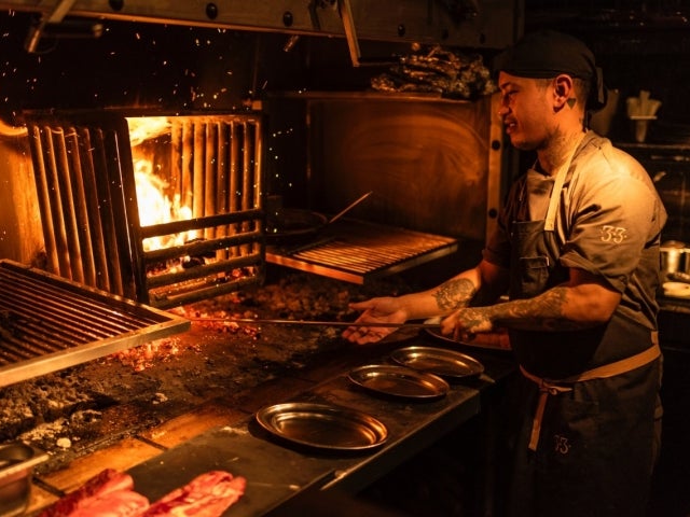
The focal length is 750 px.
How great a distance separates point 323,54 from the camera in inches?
199

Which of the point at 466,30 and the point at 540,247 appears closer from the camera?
the point at 540,247

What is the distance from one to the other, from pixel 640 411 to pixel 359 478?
4.95 feet

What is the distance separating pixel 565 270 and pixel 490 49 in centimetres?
181

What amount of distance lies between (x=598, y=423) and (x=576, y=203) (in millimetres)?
1003

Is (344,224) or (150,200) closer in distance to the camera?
(150,200)

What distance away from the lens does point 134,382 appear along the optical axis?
330 centimetres

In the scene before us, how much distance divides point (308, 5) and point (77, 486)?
2050 mm

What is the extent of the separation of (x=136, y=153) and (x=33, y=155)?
662 mm

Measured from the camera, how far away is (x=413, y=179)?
497cm

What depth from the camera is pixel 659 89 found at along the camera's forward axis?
18.0 feet

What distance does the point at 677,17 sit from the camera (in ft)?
16.5

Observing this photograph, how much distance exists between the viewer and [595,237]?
121 inches

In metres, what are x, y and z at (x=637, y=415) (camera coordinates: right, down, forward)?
(1.35, 0.72, 3.43)

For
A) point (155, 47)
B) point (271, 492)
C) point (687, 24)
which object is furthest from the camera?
point (687, 24)

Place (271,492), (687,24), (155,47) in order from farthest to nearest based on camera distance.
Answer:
(687,24), (155,47), (271,492)

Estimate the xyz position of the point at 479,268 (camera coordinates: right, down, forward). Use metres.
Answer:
(0.72, 0.05, 4.00)

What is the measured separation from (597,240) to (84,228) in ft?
7.20

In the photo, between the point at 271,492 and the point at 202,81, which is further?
the point at 202,81

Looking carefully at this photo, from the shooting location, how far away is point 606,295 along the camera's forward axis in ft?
10.1

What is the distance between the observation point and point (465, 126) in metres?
4.62

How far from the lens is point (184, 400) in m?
3.19

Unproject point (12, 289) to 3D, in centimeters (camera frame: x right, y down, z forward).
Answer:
(-136, 13, 305)
